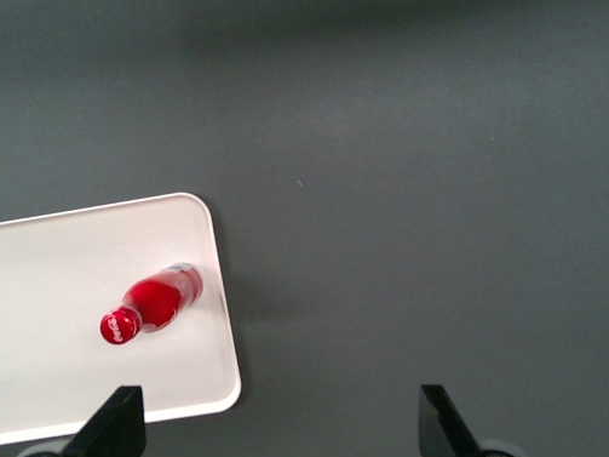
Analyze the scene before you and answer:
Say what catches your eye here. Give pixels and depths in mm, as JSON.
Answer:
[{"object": "tray", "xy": [10, 295], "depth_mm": 564}, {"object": "bottle", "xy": [151, 302], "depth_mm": 433}]

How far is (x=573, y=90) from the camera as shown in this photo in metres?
0.55

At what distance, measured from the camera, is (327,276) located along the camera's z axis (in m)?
0.56

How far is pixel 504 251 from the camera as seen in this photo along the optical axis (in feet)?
1.84

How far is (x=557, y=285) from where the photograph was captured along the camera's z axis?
0.56 meters

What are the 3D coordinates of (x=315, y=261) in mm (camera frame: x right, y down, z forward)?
(13, 39, 562)

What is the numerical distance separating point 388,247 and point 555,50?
305 millimetres

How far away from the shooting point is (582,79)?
1.805ft

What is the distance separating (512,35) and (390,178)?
221mm

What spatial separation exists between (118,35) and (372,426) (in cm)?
56.0

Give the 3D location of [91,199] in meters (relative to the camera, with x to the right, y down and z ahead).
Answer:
(-0.255, -0.035, 0.557)

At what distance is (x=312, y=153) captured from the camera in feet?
1.82

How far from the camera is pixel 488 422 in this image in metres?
0.57

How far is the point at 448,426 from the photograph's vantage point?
11.2 cm

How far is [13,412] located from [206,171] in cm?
38.5
